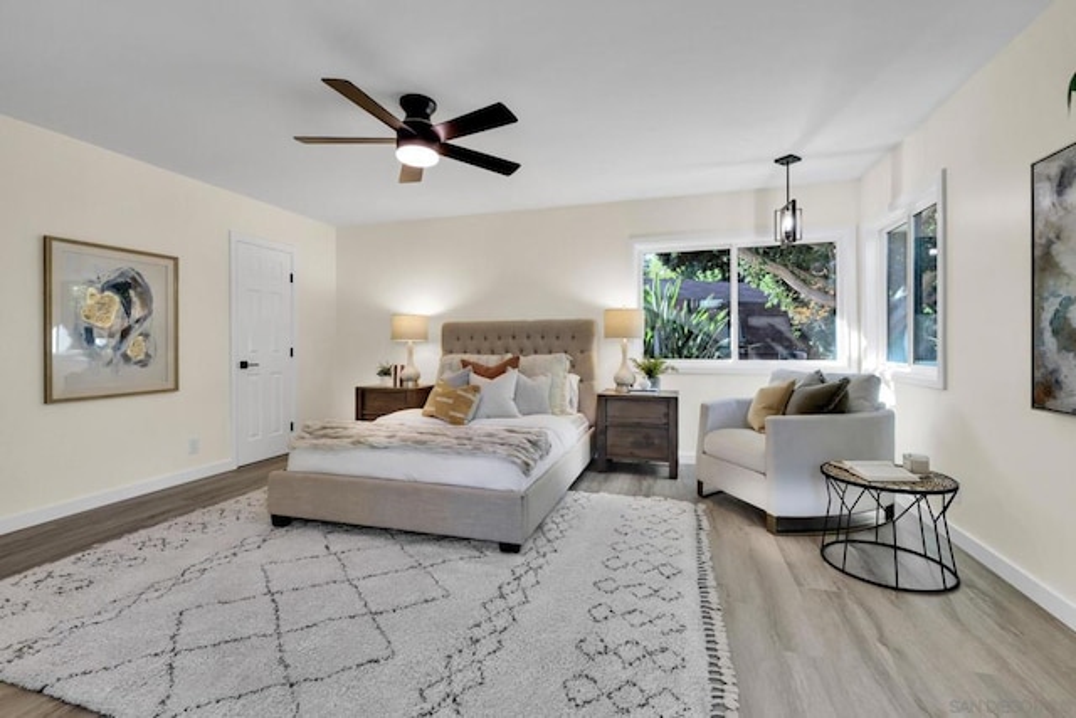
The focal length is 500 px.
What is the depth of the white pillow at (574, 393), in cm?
450.0
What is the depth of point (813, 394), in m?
3.113
